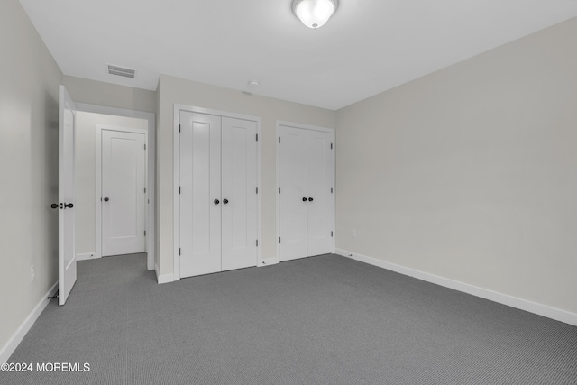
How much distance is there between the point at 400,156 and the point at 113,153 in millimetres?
4608

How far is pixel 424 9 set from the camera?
2.09 meters

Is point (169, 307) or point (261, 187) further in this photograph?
point (261, 187)

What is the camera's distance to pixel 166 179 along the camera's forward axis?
3.26 m

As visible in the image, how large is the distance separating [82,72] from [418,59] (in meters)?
3.80

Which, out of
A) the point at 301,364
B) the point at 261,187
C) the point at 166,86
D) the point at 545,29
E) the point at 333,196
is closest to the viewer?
the point at 301,364

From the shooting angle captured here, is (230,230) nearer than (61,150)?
No

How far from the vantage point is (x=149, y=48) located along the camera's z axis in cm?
265

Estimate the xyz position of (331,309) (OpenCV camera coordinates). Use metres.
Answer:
(0.40, 1.09, 2.51)

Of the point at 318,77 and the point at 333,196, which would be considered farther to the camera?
the point at 333,196

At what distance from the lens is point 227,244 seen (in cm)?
367

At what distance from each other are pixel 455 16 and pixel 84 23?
308 cm

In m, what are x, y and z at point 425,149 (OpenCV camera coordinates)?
(1.69, -0.53, 3.30)

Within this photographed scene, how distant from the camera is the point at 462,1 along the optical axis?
2002mm

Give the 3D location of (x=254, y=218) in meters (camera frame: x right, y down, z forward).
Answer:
(-0.49, 0.38, 3.89)

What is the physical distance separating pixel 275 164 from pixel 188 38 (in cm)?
201

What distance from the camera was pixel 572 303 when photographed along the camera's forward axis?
2223mm

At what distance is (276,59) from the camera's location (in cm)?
288

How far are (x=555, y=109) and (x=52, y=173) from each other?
4804 mm

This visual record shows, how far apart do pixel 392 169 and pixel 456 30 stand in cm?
175

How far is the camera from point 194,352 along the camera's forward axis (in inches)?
72.4

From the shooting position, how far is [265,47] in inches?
104

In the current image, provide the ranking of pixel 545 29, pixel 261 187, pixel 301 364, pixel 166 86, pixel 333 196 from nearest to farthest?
pixel 301 364
pixel 545 29
pixel 166 86
pixel 261 187
pixel 333 196
